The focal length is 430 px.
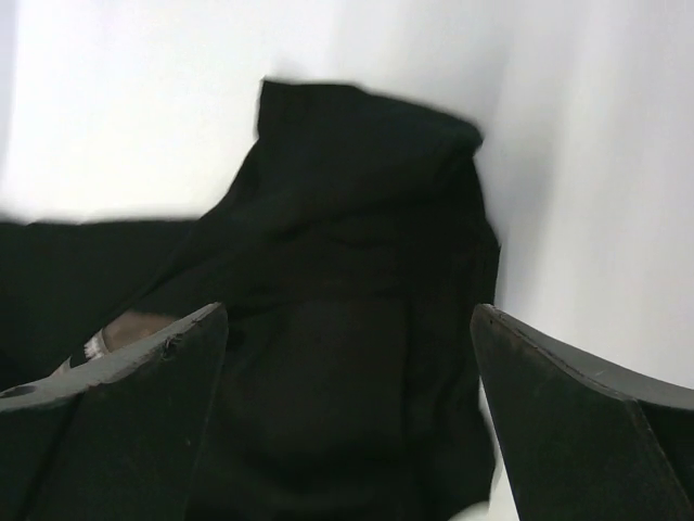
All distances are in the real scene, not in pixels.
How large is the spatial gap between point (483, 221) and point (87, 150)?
366mm

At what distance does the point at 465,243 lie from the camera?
25.9 centimetres

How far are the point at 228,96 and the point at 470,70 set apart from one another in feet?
0.621

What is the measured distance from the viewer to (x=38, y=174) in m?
0.423

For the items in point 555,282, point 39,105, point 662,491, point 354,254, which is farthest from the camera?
point 39,105

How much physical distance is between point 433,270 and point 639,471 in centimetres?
20.4

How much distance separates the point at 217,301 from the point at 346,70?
19.3 cm

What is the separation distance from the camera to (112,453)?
8.0 cm

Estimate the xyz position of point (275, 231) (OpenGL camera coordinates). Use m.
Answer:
(-0.052, 0.017, -0.302)

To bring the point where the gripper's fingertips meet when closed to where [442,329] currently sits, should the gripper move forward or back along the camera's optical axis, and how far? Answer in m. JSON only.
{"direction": "forward", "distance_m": 0.113}

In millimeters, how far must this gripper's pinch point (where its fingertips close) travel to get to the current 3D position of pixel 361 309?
133

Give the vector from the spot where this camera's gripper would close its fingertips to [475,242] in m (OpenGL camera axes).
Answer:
(0.076, 0.025, -0.108)

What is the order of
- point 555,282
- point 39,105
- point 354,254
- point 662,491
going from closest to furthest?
point 662,491 → point 555,282 → point 354,254 → point 39,105

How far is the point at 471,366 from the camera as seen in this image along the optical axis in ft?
0.837

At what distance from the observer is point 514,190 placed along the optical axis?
258mm

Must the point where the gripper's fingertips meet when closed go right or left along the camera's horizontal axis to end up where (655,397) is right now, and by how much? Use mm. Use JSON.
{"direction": "right", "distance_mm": 51}

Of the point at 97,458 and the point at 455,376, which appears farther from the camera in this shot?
the point at 455,376

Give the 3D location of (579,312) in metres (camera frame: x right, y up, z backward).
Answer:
(0.132, -0.032, -0.243)

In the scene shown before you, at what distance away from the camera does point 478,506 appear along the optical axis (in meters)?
0.257

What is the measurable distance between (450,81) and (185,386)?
24.5 centimetres

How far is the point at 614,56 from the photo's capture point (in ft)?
0.808

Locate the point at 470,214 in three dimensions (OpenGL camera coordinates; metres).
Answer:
(0.073, 0.025, -0.260)

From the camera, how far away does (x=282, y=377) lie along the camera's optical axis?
0.994ft

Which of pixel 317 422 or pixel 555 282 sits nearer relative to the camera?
pixel 555 282

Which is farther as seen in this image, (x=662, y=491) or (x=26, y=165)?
(x=26, y=165)

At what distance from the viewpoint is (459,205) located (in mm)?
262

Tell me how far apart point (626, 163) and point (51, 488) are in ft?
0.921
